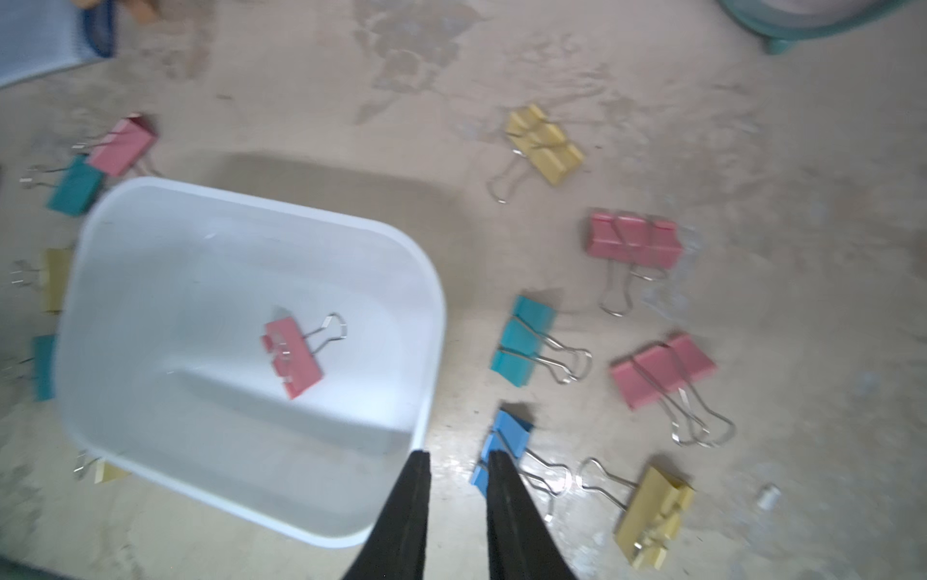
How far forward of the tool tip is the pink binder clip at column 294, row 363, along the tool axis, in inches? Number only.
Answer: 5.2
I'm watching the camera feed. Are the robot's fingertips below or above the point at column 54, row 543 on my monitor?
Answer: above
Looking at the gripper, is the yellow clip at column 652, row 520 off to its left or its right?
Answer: right
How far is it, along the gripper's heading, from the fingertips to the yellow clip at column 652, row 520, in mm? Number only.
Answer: 56
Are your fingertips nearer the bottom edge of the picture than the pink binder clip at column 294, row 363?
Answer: yes
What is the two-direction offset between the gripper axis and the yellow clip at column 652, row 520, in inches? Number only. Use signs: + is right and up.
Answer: [4.6, -4.7]
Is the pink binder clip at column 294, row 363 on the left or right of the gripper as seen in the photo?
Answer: left
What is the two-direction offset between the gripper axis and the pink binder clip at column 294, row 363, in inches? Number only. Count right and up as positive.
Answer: [-4.9, -2.8]
